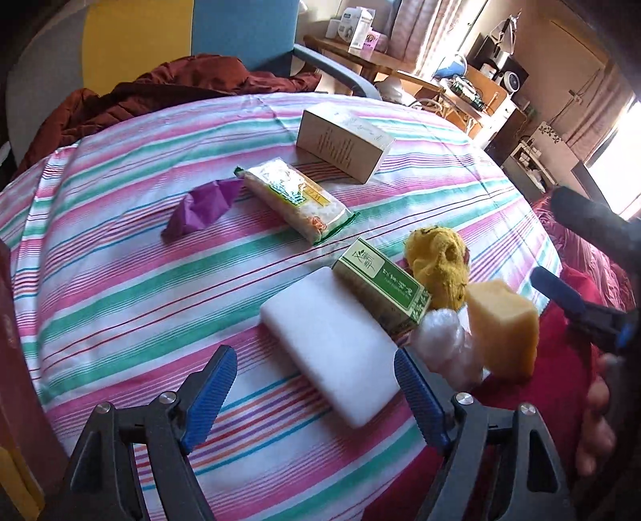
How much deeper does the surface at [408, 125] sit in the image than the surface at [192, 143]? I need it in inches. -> 6.5
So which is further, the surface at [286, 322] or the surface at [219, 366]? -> surface at [286, 322]
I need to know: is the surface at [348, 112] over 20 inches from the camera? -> No.
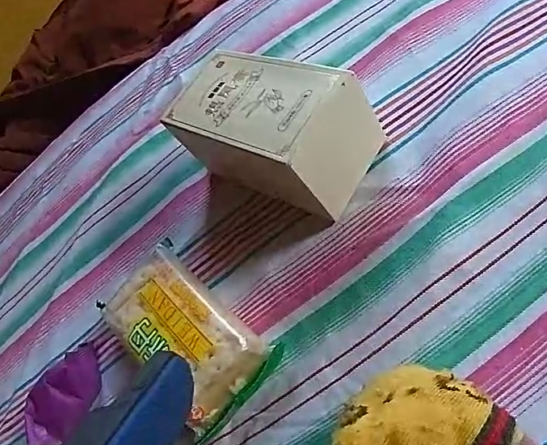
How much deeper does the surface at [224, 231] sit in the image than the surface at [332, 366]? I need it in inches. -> 2.6
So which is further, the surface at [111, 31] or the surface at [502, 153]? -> surface at [111, 31]
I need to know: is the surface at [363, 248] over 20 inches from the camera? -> No.
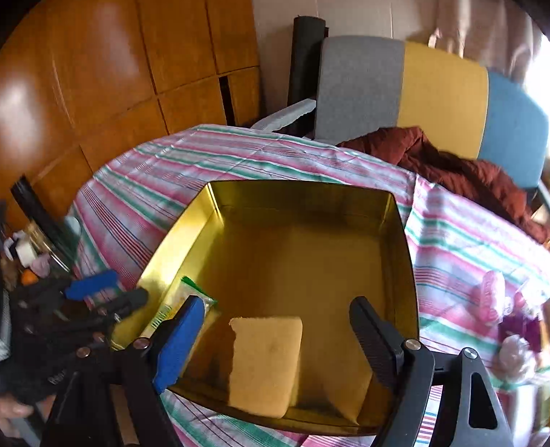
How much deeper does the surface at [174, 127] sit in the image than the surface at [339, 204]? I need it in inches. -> 23.1
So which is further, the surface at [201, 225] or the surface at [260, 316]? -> surface at [201, 225]
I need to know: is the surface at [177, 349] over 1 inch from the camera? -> Yes.
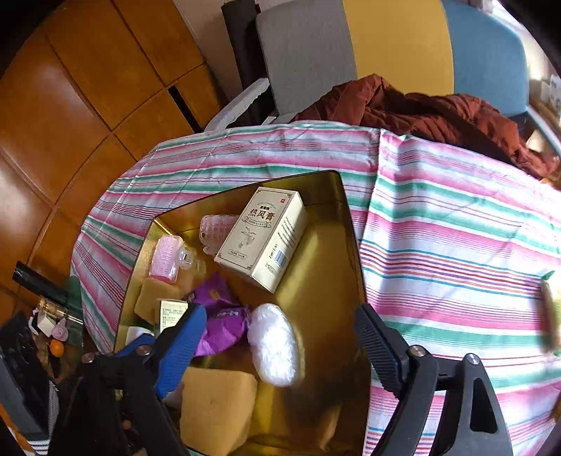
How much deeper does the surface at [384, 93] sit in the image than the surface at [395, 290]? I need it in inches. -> 8.4
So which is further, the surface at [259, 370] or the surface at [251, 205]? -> surface at [251, 205]
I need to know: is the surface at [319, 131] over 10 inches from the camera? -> Yes.
